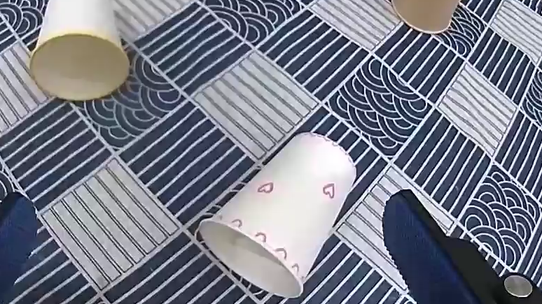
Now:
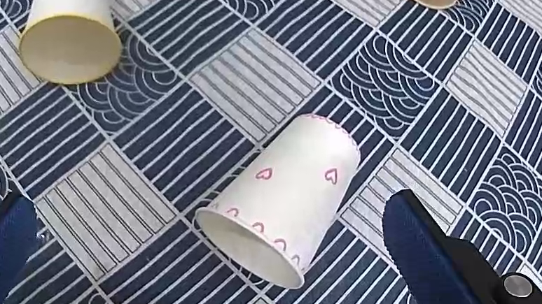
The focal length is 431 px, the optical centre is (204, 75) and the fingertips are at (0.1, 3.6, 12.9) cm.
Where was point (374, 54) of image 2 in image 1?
[369, 77]
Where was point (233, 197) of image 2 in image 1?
[235, 210]
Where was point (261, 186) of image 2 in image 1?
[263, 200]
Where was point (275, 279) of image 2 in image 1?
[274, 288]
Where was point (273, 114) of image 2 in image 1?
[273, 133]
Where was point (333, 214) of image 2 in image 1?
[330, 228]
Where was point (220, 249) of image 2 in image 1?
[222, 261]
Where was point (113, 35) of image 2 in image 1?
[121, 54]
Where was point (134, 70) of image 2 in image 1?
[140, 88]
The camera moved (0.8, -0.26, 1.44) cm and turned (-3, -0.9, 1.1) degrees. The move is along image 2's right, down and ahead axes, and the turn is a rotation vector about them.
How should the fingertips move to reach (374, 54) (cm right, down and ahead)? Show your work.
Match in image 1: (369, 77)
Lens distortion: small
With the camera's turn undone = (369, 77) rotated by (3, 0.9, -1.1) degrees = (377, 51)
Disparity in x = 377 - 374 = 3 px, too small to triangulate
Depth ≈ 34.5 cm
Right of the camera ≈ 14.4 cm
Down from the camera ≈ -1.8 cm
Offset = (right, down, depth) - fingertips = (14.4, -1.8, 34.5) - (0.1, 3.6, 12.9) = (14.3, -5.4, 21.6) cm
Between the fingers? no
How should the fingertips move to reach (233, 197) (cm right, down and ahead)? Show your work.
Match in image 1: (235, 210)
Lens distortion: too large to triangulate
Depth ≈ 22.8 cm
Right of the camera ≈ 1.6 cm
Down from the camera ≈ 6.7 cm
Offset = (right, down, depth) - fingertips = (1.6, 6.7, 22.8) - (0.1, 3.6, 12.9) = (1.5, 3.1, 9.9) cm
Between the fingers? no
